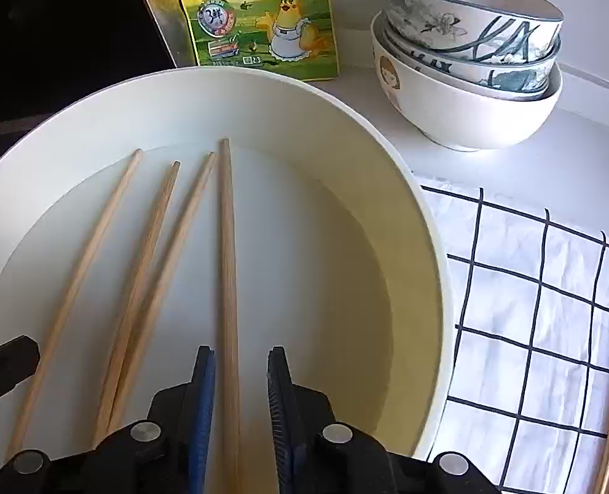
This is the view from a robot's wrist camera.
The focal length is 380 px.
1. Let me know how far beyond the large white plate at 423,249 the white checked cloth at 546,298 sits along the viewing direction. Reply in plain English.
The camera's distance to the white checked cloth at 546,298 is greater than its distance to the large white plate at 423,249 by 2.2 inches.
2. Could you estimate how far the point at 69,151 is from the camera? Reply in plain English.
Looking through the camera, the point at 69,151 is about 8.7 inches away.
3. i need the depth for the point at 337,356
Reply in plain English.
The range from the camera to the point at 337,356 is 6.7 inches.
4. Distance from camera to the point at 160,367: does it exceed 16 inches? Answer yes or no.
no
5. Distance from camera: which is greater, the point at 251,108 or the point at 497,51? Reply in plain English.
Comparing how far the point at 251,108 and the point at 497,51 are from the camera, the farther is the point at 251,108.
